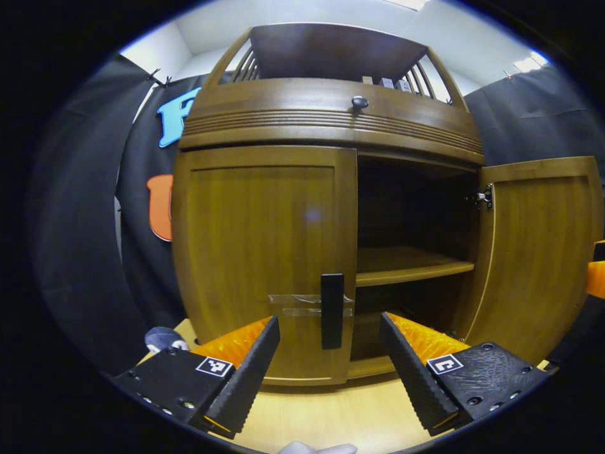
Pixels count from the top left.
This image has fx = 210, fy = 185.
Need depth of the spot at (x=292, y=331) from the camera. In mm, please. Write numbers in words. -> two hundred seventy-six millimetres
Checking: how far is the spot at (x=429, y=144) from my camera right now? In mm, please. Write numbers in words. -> two hundred fifty millimetres
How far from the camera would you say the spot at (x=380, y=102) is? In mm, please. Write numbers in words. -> two hundred forty-nine millimetres
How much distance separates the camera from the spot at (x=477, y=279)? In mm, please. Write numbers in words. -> two hundred sixty-two millimetres
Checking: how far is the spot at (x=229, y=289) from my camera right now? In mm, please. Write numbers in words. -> two hundred sixty-seven millimetres
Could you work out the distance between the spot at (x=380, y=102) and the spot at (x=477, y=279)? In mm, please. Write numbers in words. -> four hundred four millimetres
